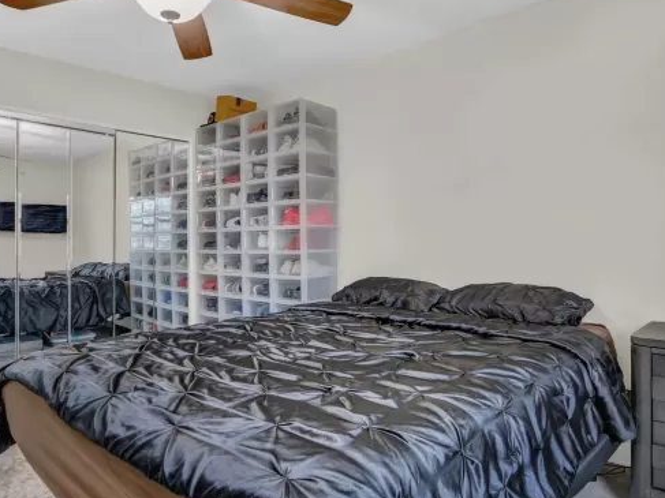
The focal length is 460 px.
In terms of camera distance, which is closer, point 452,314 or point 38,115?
point 452,314

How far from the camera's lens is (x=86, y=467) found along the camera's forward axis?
1367mm

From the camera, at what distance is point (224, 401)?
1.29 meters

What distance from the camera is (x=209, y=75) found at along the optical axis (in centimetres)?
376

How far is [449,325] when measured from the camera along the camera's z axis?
2.25 m

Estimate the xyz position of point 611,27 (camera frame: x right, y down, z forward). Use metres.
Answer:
(1.47, -1.17, 2.47)

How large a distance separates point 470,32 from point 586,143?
3.44 ft

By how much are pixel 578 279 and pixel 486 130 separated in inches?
40.9

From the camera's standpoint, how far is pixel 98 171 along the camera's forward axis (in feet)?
12.4

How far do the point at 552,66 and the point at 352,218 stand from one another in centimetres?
166

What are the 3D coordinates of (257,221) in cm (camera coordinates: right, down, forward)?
(-62, -22, 376)

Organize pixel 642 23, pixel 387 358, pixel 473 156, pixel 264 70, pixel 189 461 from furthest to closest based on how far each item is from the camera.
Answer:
pixel 264 70 → pixel 473 156 → pixel 642 23 → pixel 387 358 → pixel 189 461

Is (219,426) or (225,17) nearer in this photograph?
(219,426)

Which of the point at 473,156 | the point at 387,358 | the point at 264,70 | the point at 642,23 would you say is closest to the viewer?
the point at 387,358

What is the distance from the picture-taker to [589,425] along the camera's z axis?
179 centimetres

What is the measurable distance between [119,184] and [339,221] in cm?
193

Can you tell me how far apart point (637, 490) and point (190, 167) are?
12.7 ft

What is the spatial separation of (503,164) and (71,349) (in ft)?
8.19

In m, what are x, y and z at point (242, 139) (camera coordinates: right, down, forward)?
(-0.75, -0.91, 3.82)

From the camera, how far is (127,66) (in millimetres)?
3511

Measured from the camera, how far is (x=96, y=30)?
2905 millimetres

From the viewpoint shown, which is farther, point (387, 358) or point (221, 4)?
point (221, 4)

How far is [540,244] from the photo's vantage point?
2698 millimetres
